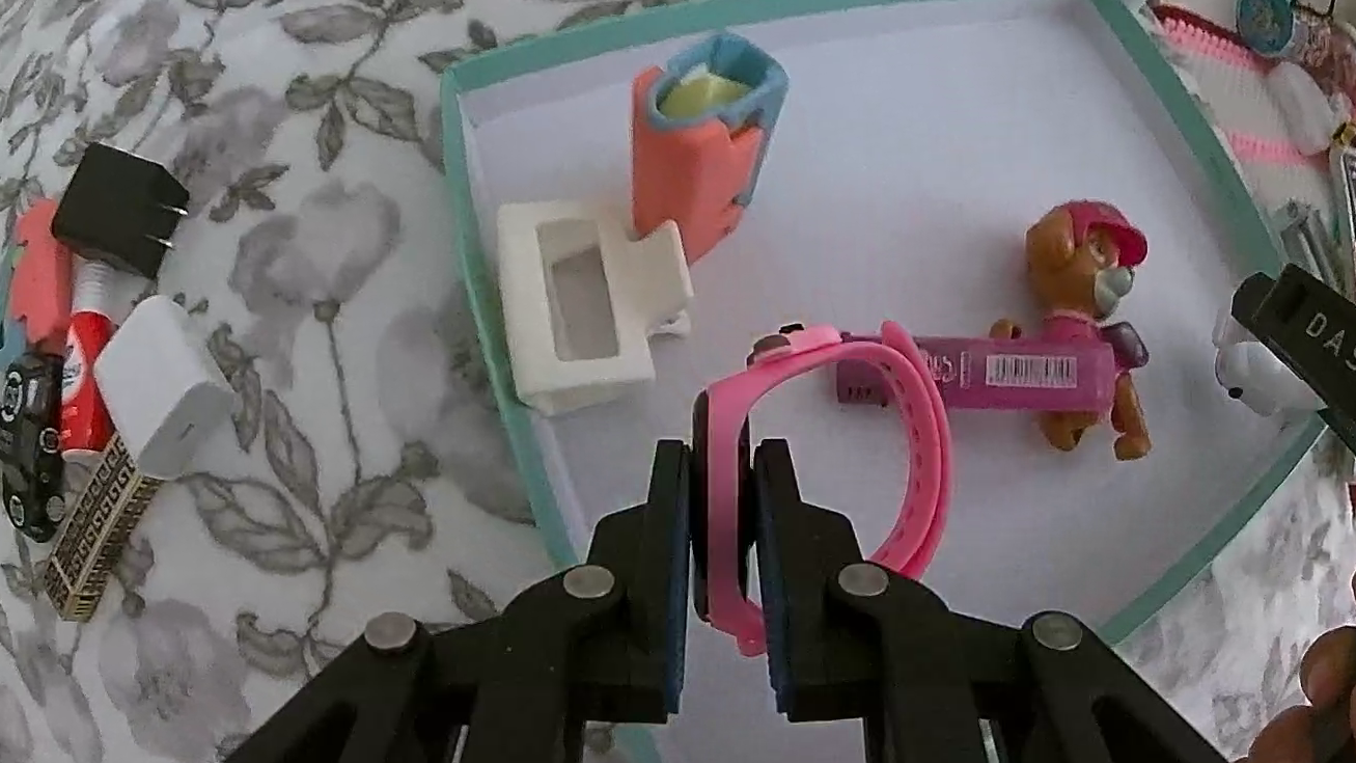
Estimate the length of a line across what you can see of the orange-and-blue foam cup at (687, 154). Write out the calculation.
Real size ≈ 4.7 cm
Edges: (664, 224), (728, 33)
Apparent size = √((728 − 664)² + (224 − 33)²) = 201 px
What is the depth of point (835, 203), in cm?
19.7
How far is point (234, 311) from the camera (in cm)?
16.5
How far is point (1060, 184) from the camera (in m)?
0.21
